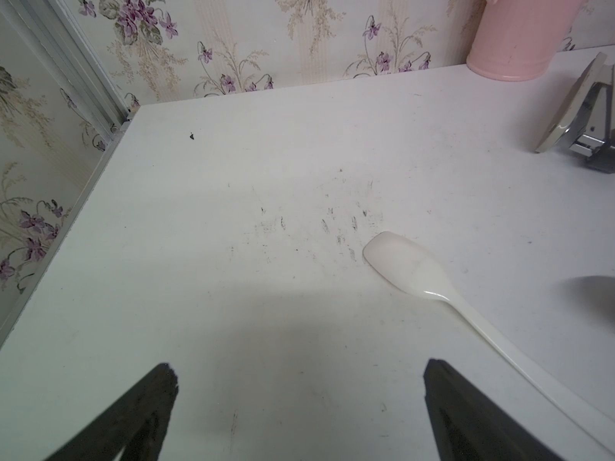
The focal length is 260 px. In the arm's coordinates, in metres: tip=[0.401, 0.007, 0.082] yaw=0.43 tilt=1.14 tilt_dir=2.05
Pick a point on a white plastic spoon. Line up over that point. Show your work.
White plastic spoon: pixel (402, 261)
Going straight down, the gripper lands at: (317, 400)
Offset right in the picture ≈ 0.068 m
Offset up in the picture ≈ 0.083 m
Picture right, in the arm's axes = (cos(yaw), sin(yaw)) = (cos(0.43), sin(0.43)) = (0.909, 0.417)
Picture up, in the arm's axes = (-sin(yaw), cos(yaw)) = (-0.417, 0.909)
Move = offset right · picture right + offset up · picture up = 0.068 · (0.909, 0.417) + 0.083 · (-0.417, 0.909) = (0.027, 0.104) m
New position = tip + move = (0.401, 0.007) + (0.027, 0.104) = (0.428, 0.111) m
Length of the move = √(0.027² + 0.104²) = 0.107 m
Lined up to begin with (within 0.02 m)? 0.107 ≥ 0.02, so no
